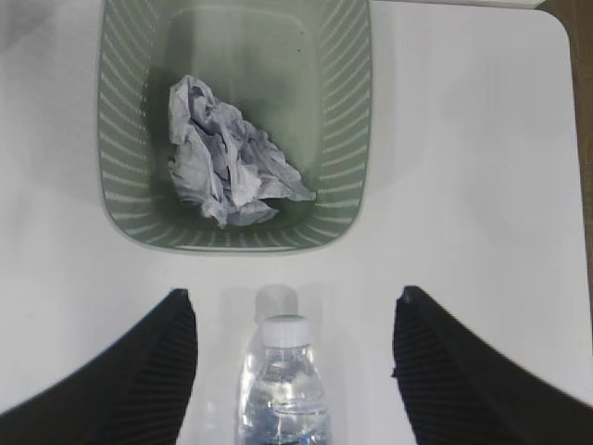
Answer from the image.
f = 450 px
Query: What's the distance from my viewpoint to point 387,119?
(A) 36.7cm (B) 51.5cm
Result: A
Query: point 317,45 vs point 356,125, which is further away
(A) point 317,45 (B) point 356,125
Result: A
Query: So how far away from us is point 540,67 in this picture?
(A) 38.9cm (B) 21.3cm
Result: A
Query: Looking at this photo, what's the depth of point 365,392?
(A) 34.5cm (B) 71.7cm (C) 310.4cm (D) 149.2cm
Result: A
Query: I'd like the distance from the camera to point 546,40.
(A) 39.2cm (B) 20.3cm
Result: A
Query: Not the pixel distance, the real one: how far is point 356,125 from point 540,67?
(A) 20.2cm (B) 33.0cm
Result: A
